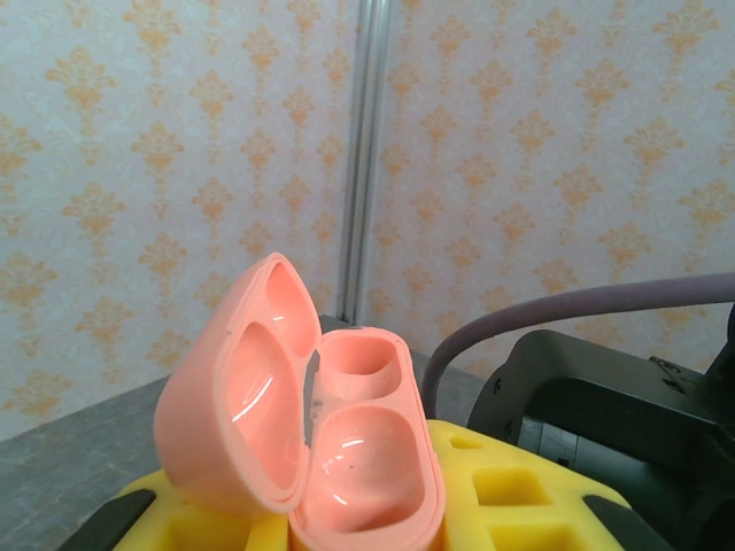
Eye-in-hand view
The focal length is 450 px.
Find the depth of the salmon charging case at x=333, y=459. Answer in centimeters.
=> 7.0
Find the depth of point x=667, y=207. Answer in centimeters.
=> 52.5
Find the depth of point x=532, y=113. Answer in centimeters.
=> 59.5
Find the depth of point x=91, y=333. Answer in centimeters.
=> 48.9
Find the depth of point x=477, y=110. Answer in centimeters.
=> 63.7
